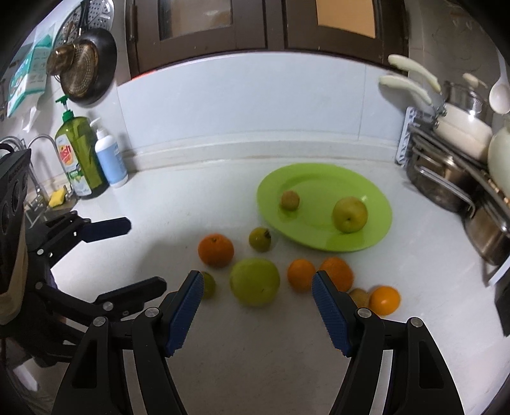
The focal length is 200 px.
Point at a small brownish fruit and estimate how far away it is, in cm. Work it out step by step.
Pixel: (290, 200)
Endpoints: (287, 211), (292, 190)
Size in the image = √((292 - 287)² + (211 - 190)²) = 22 px
Physical size ≈ 3.2 cm
Distance = focal length · physical size / size in the image = 200 · 3.2 / 22 = 29.1 cm
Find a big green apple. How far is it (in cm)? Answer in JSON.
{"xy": [254, 282], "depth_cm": 16.9}
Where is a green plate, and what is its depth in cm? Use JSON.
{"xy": [319, 179], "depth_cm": 35.1}
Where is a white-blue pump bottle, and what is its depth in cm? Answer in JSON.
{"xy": [110, 156], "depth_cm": 34.5}
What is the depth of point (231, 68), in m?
0.31
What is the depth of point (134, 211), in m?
0.32
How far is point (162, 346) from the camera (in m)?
0.06
